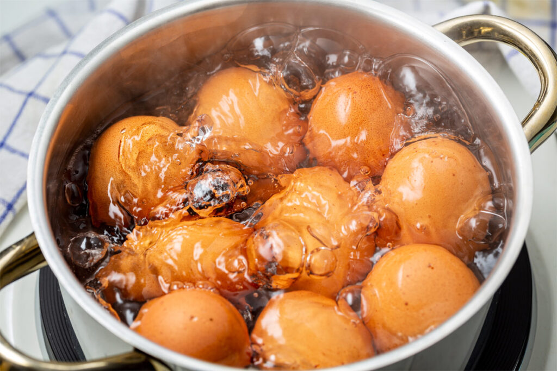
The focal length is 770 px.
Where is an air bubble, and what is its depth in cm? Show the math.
Position in the image: (276, 255)
Endpoints: (274, 288), (277, 221)
Span in pixels = sqrt((277 - 274)^2 + (288 - 221)^2) = 67 px
Real span ≈ 2.5 cm
Distance from the camera = focal length * real span / span in pixels = 770 * 2.5 / 67 = 28.7 cm
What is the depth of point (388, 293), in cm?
27.5
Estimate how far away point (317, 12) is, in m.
0.33
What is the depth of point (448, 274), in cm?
27.5
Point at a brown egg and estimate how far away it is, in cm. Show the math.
Position in the image: (179, 258)
Endpoints: (97, 273), (241, 249)
Span in pixels = sqrt((241 - 97)^2 + (273 - 249)^2) = 146 px
Real span ≈ 5.5 cm
Distance from the camera = focal length * real span / span in pixels = 770 * 5.5 / 146 = 29.0 cm
